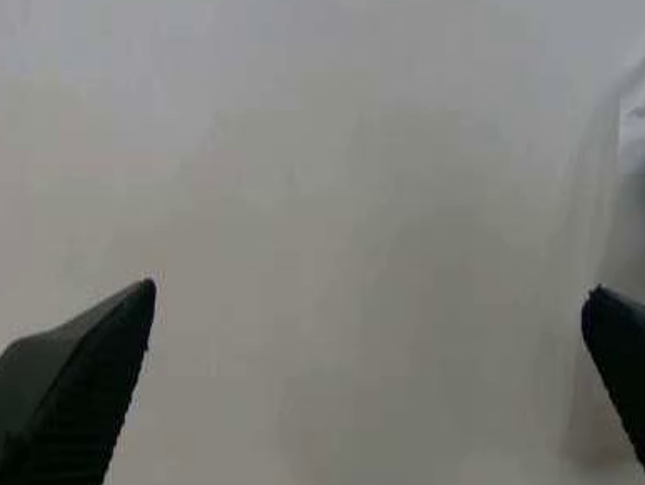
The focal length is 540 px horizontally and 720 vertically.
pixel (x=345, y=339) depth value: 19.1 inches
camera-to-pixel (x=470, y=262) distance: 18.1 inches
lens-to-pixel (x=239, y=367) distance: 19.7 inches
